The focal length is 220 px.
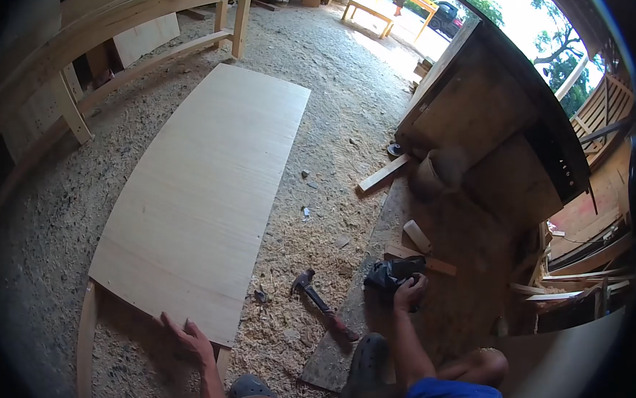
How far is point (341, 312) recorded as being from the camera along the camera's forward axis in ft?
2.158

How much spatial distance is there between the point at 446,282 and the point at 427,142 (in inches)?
27.42

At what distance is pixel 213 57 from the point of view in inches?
38.34

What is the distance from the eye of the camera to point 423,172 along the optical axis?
0.855 m

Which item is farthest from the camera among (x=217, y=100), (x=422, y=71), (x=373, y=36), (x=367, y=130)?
(x=373, y=36)

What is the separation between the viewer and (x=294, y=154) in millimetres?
869

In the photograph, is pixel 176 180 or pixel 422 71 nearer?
pixel 176 180

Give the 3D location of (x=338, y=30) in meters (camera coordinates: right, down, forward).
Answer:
(0.220, -1.606, 1.686)

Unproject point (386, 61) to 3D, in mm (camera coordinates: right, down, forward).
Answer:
(635, -1227, 1661)

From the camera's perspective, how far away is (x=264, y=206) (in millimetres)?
655

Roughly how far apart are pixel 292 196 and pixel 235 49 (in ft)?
2.946

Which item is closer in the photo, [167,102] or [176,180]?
[176,180]

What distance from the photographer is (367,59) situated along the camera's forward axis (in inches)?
59.82

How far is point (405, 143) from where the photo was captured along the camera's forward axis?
1.128 meters

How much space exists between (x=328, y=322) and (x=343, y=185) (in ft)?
1.707

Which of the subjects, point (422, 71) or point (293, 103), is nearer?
point (293, 103)

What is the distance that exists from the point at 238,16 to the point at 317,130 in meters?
0.750

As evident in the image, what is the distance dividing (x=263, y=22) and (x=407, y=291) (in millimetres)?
1948

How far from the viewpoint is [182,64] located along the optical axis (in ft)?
2.862

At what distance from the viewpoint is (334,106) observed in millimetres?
1078

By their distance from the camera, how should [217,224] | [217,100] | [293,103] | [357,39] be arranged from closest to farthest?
[217,224]
[217,100]
[293,103]
[357,39]

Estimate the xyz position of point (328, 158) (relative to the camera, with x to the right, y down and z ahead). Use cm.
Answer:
(4.5, -16.7, 91.6)

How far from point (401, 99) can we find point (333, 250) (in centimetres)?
115.3
